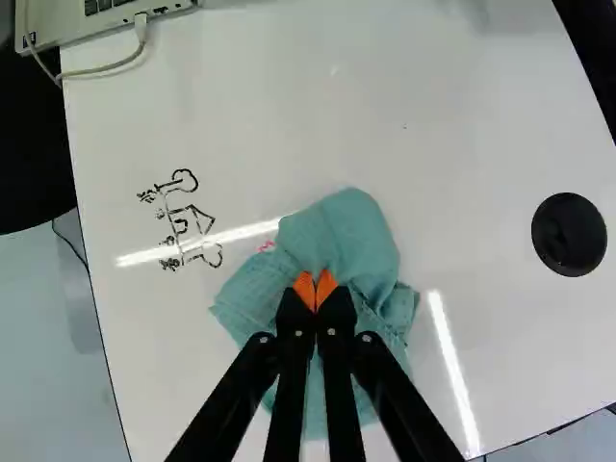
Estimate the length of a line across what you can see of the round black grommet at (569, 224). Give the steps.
Actual size: about 9.1 cm
Edge pixels: (569, 192), (569, 276)
Size in the image = 276 - 192 = 84 px
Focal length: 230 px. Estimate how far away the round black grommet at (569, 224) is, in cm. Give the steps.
Distance from the camera = focal length * actual size / size in the image = 230 * 9.1 / 84 = 24.9 cm
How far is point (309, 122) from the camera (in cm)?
24.9
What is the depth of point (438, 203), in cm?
24.3
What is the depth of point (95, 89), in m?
0.248
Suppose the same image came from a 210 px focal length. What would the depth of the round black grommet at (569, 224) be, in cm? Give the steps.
Distance from the camera = focal length * actual size / size in the image = 210 * 9.1 / 84 = 22.8 cm
